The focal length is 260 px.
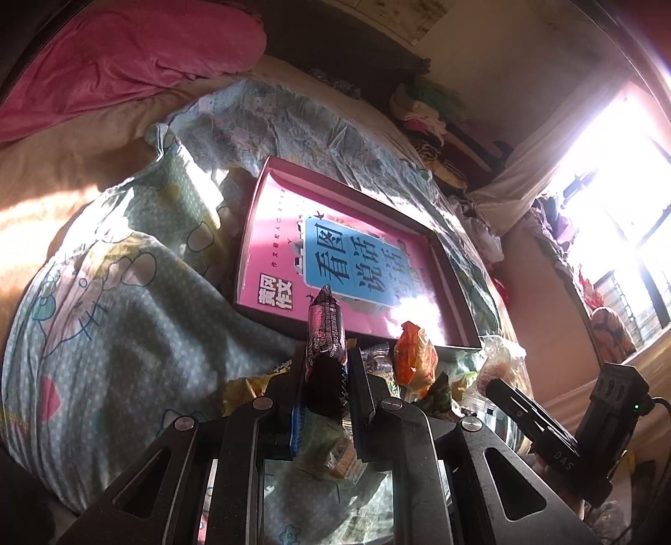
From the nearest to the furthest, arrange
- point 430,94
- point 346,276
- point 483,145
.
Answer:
point 346,276 → point 430,94 → point 483,145

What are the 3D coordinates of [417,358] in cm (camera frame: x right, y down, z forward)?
(6.9, 5.6, 19.1)

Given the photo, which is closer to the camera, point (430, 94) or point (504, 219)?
point (430, 94)

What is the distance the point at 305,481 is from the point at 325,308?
0.133 m

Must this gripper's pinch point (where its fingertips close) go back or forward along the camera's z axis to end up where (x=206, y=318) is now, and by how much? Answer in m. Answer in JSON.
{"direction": "forward", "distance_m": 0.029}

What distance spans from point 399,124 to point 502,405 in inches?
70.03

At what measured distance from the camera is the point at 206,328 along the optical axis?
0.159 m

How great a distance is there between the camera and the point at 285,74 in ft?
3.016

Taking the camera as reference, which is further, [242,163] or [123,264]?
[242,163]

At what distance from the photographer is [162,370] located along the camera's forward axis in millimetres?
130

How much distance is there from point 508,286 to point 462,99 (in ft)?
4.624

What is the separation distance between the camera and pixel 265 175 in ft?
0.963

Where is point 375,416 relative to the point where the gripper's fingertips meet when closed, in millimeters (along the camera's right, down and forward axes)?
(15, 7, -54)

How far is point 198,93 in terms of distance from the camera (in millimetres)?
397

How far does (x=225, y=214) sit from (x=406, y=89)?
1.943 meters

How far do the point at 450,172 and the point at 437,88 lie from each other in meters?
0.650

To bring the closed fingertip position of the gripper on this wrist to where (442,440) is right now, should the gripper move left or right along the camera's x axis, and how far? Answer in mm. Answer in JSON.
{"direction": "right", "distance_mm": 36}

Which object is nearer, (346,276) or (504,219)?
(346,276)

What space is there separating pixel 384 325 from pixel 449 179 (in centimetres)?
170.9

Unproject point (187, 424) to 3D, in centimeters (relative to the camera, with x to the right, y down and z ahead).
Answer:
(-4.6, 4.4, 6.5)

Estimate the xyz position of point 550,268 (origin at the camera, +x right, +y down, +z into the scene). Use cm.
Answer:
(147.5, -12.6, 126.9)

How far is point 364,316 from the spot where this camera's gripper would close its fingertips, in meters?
0.133

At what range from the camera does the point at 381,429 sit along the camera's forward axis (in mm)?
74

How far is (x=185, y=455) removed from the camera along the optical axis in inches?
2.05

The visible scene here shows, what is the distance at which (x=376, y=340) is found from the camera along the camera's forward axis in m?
0.211

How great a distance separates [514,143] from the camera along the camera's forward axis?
152.3cm

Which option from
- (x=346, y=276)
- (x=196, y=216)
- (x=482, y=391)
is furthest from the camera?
(x=346, y=276)
